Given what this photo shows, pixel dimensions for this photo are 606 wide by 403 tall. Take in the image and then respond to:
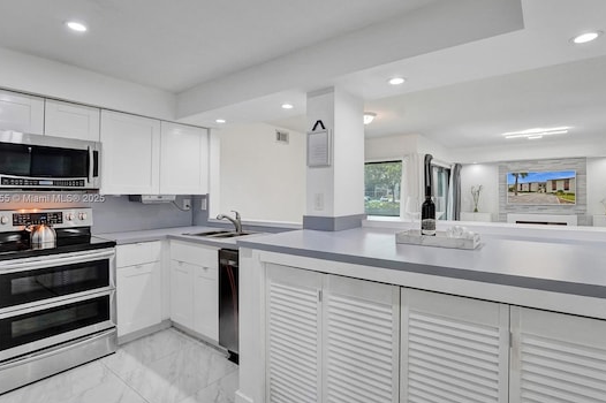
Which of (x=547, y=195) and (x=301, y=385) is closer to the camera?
(x=301, y=385)

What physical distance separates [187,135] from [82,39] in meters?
1.40

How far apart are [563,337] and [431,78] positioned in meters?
1.69

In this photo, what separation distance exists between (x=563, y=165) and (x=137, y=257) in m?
7.35

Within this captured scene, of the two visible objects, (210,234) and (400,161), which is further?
(400,161)

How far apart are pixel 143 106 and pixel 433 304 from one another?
3.15 m

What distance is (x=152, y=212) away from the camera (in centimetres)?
370

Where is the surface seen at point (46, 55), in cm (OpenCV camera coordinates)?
(-193, -111, 260)

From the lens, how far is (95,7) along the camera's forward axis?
6.34 feet

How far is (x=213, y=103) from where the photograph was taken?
10.0 feet

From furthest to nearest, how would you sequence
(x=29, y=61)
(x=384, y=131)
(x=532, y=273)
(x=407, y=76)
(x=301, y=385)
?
1. (x=384, y=131)
2. (x=29, y=61)
3. (x=407, y=76)
4. (x=301, y=385)
5. (x=532, y=273)

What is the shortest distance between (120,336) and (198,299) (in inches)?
28.0

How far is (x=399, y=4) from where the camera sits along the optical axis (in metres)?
1.74

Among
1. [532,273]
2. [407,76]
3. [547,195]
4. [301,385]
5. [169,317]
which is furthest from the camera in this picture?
[547,195]

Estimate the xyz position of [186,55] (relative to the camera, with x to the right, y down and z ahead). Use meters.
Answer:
(-0.88, -1.11, 2.54)

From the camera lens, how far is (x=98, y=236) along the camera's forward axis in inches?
123

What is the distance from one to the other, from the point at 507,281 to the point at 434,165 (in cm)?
539

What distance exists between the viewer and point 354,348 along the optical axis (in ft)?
4.69

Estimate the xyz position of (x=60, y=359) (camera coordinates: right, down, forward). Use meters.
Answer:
(-1.72, 1.13, 2.46)

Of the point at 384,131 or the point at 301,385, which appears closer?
the point at 301,385

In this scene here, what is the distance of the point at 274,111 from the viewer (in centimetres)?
309

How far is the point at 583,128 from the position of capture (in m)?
4.73

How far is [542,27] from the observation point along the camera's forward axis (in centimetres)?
143
